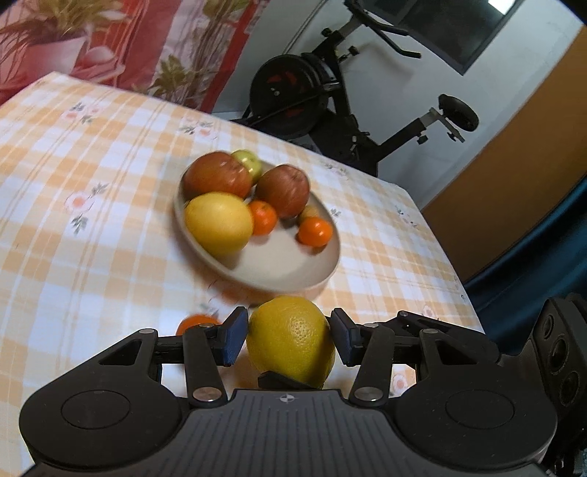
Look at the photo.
**Question:** The orange-and-white checked counter at (92,239) from the round beige plate at (279,264), distance in cm? No need to be exact.
**Answer:** approx 19 centimetres

**Question:** Quick one: the orange-and-white checked counter at (92,239) nearer the lens than the round beige plate at (279,264)?
**Answer:** Yes

**Question:** the point at (359,67) vs the point at (192,57), which is further away
**Answer:** the point at (359,67)

**Question:** How far into the scene is the point at (162,206), counting from the camera in cm? No need to be exact.
**Answer:** The depth is 26 centimetres.

**Question:** The point at (454,405) and the point at (192,57): distance in cm? No need to be exact.
**Answer:** Somewhere around 93 centimetres.

**Question:** Ranking the point at (425,175) and the point at (423,141) by distance from the camera, which comes out farther?
**Answer:** Looks like the point at (425,175).

**Question:** The point at (115,226) further away than the point at (454,405)?
**Answer:** Yes

